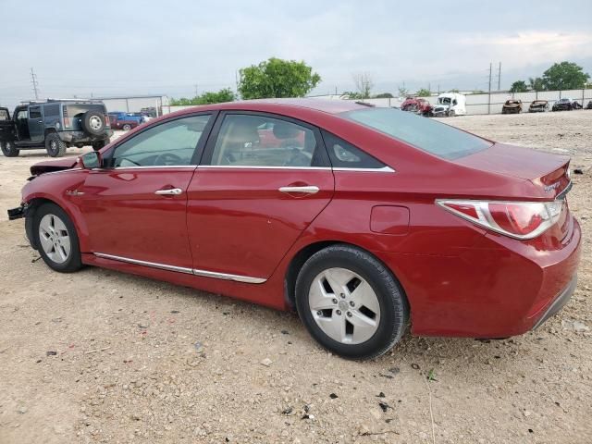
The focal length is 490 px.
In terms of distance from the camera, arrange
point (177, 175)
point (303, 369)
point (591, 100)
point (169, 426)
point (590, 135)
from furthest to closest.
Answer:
point (591, 100) → point (590, 135) → point (177, 175) → point (303, 369) → point (169, 426)

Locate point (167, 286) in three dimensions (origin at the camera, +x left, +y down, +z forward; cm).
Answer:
(108, 54, 408)

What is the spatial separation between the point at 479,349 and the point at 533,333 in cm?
44

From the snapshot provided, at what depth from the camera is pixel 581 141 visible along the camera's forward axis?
12.8 metres

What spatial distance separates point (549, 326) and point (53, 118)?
16930 millimetres

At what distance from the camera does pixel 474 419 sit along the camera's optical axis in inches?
92.4

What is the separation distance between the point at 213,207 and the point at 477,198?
66.0 inches

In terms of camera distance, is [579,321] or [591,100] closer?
[579,321]

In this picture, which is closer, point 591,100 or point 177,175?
point 177,175

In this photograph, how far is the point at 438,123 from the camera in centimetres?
371

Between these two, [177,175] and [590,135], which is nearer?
[177,175]

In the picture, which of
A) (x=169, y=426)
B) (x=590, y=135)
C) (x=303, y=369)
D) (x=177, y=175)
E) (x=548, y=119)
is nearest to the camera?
(x=169, y=426)

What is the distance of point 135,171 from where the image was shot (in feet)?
12.2

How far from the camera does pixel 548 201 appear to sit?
2422 millimetres

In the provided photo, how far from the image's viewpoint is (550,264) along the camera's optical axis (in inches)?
92.9

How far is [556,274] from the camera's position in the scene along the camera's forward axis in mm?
2404

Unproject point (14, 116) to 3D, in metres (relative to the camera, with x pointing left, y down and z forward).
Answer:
(10.24, -3.85, 17.67)

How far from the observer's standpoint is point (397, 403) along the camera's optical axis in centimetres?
249

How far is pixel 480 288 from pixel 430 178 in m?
0.60

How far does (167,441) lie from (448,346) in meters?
1.73

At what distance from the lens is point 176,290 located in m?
3.98

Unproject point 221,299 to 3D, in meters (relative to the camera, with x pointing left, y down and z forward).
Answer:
(0.58, 0.60, 3.78)

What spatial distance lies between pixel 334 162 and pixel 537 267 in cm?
120
